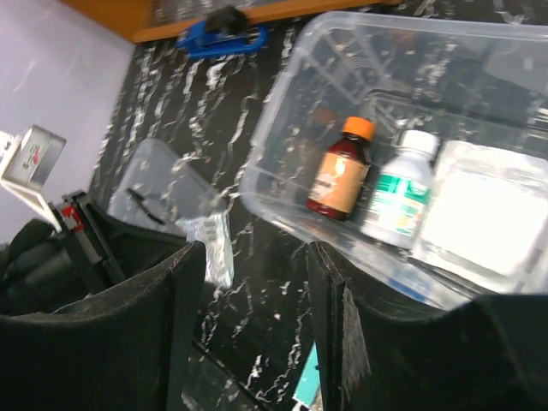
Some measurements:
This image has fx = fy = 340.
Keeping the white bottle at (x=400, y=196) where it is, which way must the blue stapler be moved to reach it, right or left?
Right
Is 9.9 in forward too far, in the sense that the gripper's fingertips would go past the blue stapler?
Nope
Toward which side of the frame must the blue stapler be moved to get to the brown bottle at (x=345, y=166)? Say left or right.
Right
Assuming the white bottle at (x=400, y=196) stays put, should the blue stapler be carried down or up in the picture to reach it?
Down
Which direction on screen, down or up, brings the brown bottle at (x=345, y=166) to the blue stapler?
Up
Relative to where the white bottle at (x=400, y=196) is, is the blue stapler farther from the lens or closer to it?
Farther
